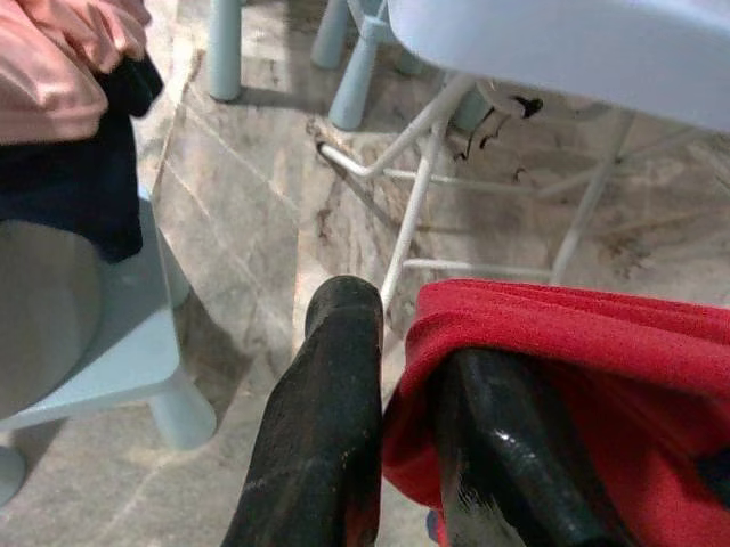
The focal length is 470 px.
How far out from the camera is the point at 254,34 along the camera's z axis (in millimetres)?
1204

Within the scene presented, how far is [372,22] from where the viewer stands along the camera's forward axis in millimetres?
975

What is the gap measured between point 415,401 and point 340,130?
1.103 meters

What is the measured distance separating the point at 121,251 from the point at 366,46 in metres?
0.859

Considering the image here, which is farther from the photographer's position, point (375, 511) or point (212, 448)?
point (212, 448)

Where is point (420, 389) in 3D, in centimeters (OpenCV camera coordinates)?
(0.8, 1.8, 7.1)

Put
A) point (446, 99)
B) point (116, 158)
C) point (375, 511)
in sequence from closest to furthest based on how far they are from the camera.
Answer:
point (375, 511)
point (116, 158)
point (446, 99)

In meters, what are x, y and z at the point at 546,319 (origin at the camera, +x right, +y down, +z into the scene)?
(0.025, 0.007, 0.065)

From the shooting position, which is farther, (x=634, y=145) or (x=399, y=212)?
(x=399, y=212)

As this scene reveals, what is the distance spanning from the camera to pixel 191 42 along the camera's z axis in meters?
1.122

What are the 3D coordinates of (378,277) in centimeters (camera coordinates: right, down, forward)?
(2.0, 1.0, 93.2)

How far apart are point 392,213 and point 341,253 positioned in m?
0.167

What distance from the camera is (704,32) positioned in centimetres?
18.3

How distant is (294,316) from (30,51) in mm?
655

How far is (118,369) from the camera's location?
471 millimetres

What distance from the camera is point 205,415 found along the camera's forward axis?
665 millimetres

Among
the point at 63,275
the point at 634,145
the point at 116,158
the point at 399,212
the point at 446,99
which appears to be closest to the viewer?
the point at 116,158

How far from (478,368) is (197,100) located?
112.2 cm

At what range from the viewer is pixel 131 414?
69.2 centimetres

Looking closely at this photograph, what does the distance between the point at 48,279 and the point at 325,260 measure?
566 mm

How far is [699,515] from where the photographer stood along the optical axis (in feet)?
0.257

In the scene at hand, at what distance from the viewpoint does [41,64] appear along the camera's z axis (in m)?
0.219

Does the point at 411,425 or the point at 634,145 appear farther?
the point at 634,145
